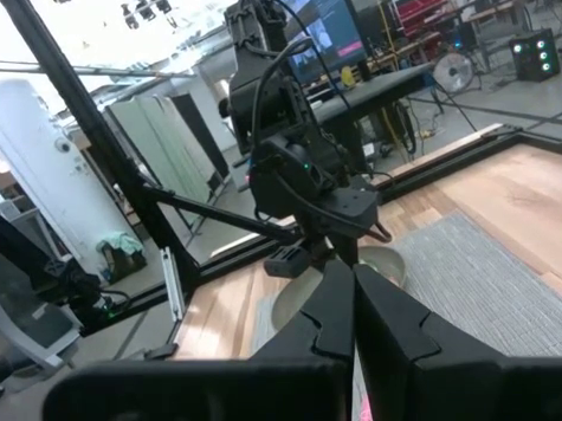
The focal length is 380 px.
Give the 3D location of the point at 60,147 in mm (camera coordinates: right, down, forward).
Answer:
(-2038, -590, 3746)

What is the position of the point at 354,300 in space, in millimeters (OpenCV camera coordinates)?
(16, 19, 80)

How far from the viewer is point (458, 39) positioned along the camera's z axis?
4.423 meters

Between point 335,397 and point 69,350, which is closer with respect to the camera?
point 335,397

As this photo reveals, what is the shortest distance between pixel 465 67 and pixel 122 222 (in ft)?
13.976

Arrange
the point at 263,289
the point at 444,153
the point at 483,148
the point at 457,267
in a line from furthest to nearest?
the point at 444,153, the point at 483,148, the point at 263,289, the point at 457,267

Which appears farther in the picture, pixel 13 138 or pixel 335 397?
pixel 13 138

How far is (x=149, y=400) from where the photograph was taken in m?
0.037

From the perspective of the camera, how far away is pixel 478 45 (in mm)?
4388

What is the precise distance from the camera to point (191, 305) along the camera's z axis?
0.752 m

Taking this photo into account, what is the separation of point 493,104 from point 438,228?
382.3 centimetres

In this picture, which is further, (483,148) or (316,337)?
(483,148)

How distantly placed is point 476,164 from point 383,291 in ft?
2.400

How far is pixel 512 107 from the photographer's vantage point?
134.18 inches

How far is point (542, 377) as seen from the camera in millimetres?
33

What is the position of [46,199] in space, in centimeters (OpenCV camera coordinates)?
(-209.6, -10.1, 362.6)

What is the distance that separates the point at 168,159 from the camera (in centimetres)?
460.0

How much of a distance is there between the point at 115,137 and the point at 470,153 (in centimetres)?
69.0

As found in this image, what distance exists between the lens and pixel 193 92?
16.871 ft

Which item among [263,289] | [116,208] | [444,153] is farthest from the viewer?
[116,208]

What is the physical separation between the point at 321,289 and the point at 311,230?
0.352 metres

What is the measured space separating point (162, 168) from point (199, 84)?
52.18 inches

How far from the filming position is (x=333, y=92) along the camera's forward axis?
1683 mm
